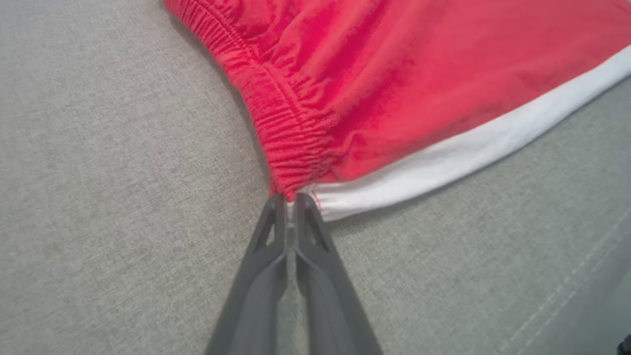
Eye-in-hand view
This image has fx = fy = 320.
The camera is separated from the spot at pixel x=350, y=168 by thirteen centimetres.
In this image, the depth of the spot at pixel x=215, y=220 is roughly twelve centimetres.
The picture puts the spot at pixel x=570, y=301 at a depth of fourteen centimetres.
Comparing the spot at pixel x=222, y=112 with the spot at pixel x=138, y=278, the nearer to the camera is the spot at pixel x=138, y=278.
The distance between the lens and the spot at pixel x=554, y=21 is twenty-one centimetres.
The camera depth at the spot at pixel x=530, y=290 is thirteen centimetres.
